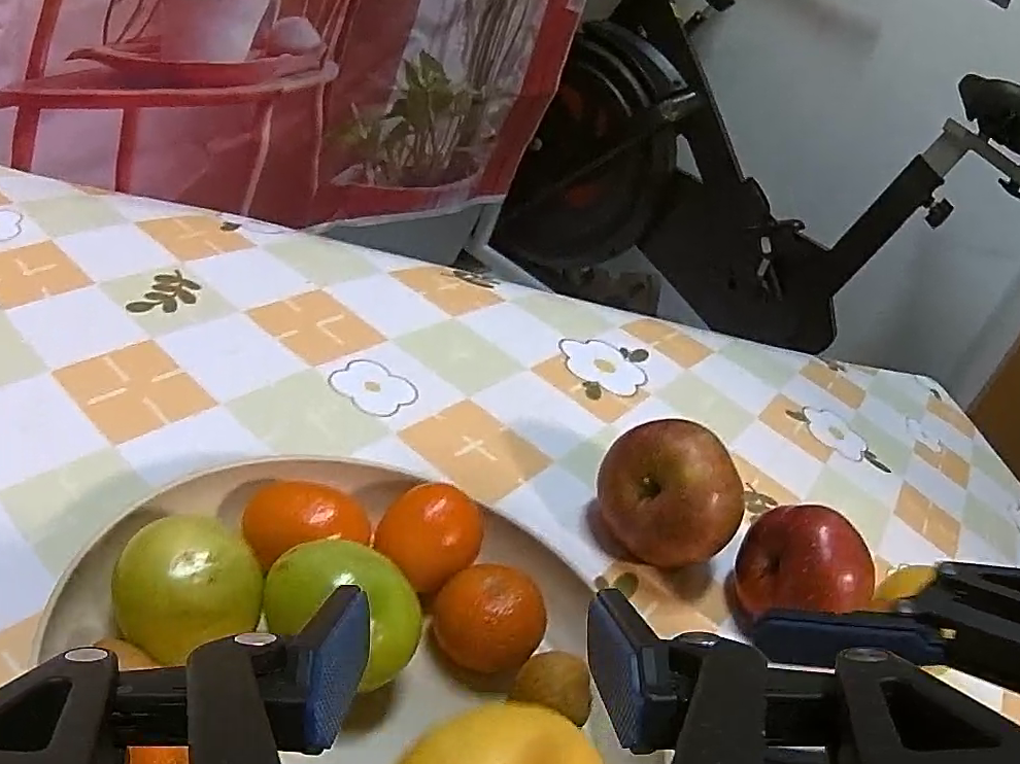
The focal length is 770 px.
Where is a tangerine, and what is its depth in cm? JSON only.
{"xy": [429, 533], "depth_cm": 25.6}
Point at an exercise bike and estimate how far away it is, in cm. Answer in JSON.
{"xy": [601, 184], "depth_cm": 137.3}
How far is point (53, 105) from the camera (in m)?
0.634
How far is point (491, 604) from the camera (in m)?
0.243
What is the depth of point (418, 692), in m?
0.240
